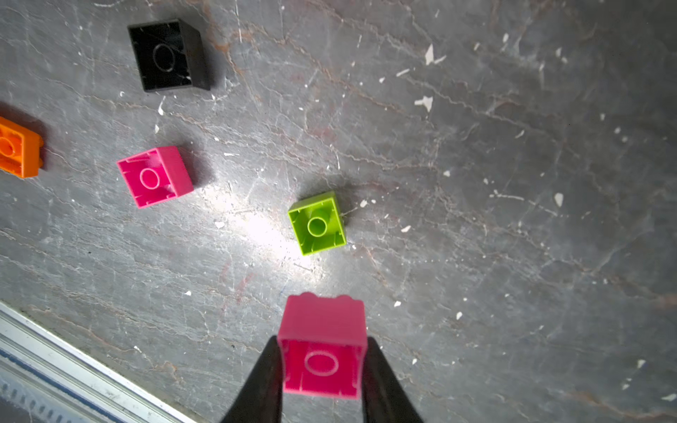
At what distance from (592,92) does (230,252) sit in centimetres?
26.0

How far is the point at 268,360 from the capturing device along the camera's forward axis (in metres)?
0.078

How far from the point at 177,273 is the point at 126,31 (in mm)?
164

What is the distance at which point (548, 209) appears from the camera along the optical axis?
0.538ft

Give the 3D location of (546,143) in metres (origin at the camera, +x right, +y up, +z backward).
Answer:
(0.140, 0.041, -0.152)

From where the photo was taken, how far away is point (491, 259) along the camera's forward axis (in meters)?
0.178

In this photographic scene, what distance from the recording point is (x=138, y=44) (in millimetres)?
133

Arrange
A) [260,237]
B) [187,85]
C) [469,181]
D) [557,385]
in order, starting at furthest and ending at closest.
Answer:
[557,385] → [260,237] → [469,181] → [187,85]

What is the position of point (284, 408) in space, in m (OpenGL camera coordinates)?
(-0.043, -0.185, -0.241)

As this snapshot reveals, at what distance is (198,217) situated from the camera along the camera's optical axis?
18.5cm

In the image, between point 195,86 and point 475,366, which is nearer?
point 195,86

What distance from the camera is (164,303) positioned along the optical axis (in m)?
0.212

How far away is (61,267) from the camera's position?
0.684ft

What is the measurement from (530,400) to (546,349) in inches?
2.23

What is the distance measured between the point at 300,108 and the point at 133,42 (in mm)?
97

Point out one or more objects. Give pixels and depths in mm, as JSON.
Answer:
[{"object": "scuffed black square", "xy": [166, 55], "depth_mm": 138}, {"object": "square pink brick", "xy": [322, 351], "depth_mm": 94}, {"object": "loose pink square", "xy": [154, 177], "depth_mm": 161}, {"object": "small lime square brick", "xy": [317, 223], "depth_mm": 160}]

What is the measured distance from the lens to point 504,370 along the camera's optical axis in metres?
0.208

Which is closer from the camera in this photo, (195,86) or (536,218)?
(195,86)
